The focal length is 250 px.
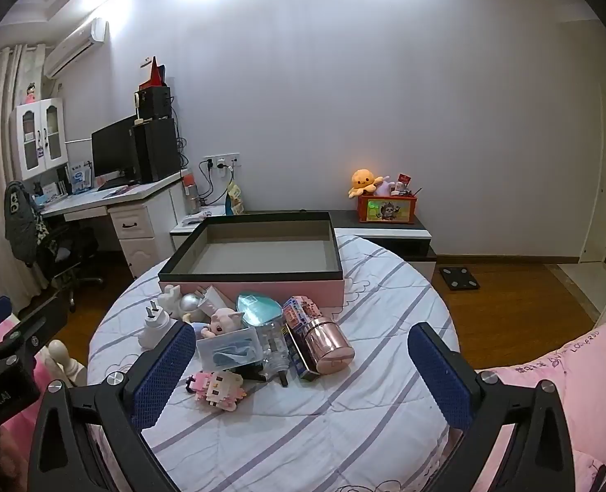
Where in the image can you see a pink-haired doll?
(222,320)

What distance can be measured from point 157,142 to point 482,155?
207.6 cm

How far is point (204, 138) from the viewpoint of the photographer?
4.777 feet

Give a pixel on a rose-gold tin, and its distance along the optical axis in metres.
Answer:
(328,343), 0.251 metres

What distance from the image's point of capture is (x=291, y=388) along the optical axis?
9.45 inches

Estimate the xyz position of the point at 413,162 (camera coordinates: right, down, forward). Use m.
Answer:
(0.691, -0.528, 1.428)

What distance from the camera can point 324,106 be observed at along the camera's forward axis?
1.33 meters

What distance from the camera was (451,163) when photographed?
4.573ft

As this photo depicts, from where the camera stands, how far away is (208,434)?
7.22 inches

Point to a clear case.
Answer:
(231,347)

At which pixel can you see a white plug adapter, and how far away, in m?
(154, 325), 0.268 m

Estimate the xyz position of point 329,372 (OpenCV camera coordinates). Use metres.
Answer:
(0.030, 0.139, 0.254)

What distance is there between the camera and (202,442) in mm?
174

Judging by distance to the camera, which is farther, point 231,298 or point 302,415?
point 231,298

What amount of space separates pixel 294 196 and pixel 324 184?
20.9 cm

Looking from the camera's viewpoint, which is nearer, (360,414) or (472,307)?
(360,414)

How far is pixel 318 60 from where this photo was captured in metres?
1.20

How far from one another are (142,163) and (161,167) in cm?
12.9

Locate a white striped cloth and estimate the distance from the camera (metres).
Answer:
(305,435), 0.188 metres

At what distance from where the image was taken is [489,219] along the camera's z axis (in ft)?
5.00

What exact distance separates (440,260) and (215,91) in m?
1.94

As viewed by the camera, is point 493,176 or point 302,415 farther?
point 493,176

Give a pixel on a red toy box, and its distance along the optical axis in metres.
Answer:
(388, 210), 1.368 metres
